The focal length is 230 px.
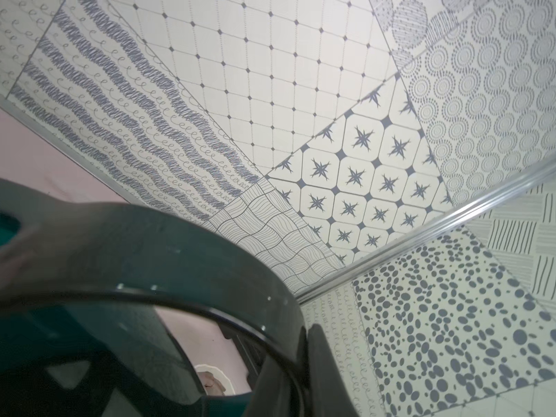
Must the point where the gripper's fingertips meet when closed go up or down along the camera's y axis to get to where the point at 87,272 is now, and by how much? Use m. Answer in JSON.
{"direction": "up", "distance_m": 0.036}

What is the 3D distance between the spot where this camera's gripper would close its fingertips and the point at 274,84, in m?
0.439

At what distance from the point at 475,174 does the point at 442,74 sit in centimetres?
26.1

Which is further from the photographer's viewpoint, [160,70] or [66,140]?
[66,140]

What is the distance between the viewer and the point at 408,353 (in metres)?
0.494

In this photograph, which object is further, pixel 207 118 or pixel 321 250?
pixel 321 250

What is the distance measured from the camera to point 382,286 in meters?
0.631

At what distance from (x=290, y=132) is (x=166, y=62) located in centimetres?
25.2

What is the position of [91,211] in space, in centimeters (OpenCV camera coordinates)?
(-5.3, 0.1, 7.1)

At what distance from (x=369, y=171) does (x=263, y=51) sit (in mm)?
326

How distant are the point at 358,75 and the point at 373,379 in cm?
60.2

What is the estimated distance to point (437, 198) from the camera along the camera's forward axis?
22.73 inches

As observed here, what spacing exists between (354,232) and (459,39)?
443 millimetres

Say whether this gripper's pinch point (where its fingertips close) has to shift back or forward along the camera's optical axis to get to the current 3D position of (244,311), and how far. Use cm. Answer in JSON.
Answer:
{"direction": "back", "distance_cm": 3.4}

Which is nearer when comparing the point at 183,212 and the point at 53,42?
the point at 53,42

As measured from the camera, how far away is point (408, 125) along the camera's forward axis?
476 mm

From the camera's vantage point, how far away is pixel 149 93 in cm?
45.9

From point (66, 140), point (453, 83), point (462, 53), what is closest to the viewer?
point (462, 53)

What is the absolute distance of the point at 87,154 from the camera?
532 millimetres

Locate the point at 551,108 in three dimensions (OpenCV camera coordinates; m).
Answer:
(0.583, -0.199, 0.446)

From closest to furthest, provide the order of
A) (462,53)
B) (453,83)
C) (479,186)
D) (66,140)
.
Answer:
(462,53)
(453,83)
(66,140)
(479,186)

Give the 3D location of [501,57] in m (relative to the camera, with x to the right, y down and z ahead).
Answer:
(0.421, -0.264, 0.401)

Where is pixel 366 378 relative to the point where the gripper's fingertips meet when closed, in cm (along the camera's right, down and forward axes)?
(19.5, 31.2, 42.9)

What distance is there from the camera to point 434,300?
521 mm

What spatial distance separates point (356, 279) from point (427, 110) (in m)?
0.470

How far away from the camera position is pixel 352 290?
691 millimetres

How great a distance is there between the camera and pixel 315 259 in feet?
2.299
